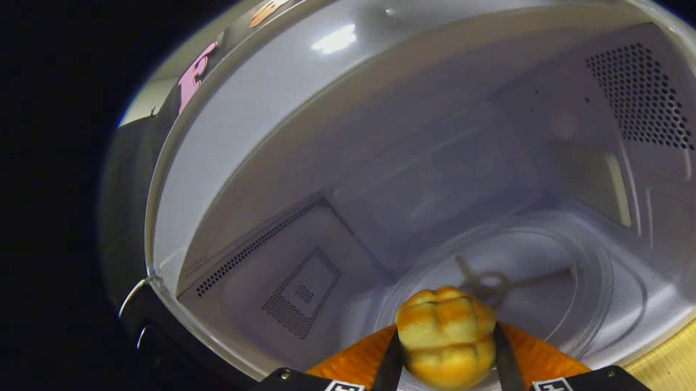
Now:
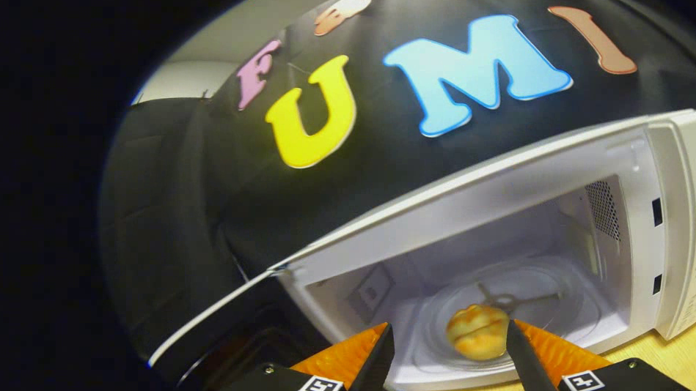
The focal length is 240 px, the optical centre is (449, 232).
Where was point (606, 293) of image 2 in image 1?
[647, 255]
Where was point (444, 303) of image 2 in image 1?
[407, 293]
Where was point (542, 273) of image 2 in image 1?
[540, 234]
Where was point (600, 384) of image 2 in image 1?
on the gripper
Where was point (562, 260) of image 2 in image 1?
[564, 213]
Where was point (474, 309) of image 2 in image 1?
[442, 307]
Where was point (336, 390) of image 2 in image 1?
on the gripper
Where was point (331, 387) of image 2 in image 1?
on the gripper
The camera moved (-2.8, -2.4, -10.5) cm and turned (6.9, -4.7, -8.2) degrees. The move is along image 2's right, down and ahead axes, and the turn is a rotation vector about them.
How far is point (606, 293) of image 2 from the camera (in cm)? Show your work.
Same point in image 1: (647, 255)
Lens distortion: too large to triangulate
Depth by eye ≈ 21.1 cm
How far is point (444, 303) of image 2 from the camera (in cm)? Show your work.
Same point in image 1: (407, 293)
Lens distortion: too large to triangulate
Depth by eye ≈ 33.3 cm
